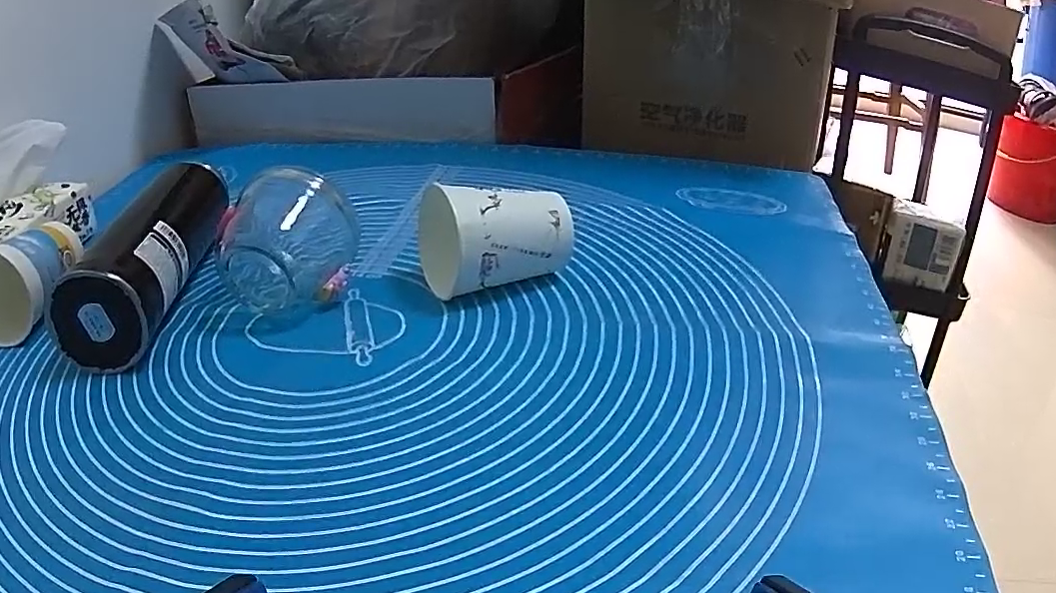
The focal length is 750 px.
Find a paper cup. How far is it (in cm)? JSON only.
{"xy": [482, 238], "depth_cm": 40.1}
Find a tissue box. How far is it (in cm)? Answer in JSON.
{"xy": [60, 202], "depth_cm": 48.3}
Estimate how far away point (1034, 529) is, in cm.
88.8
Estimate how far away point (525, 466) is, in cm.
31.9
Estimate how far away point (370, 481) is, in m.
0.311
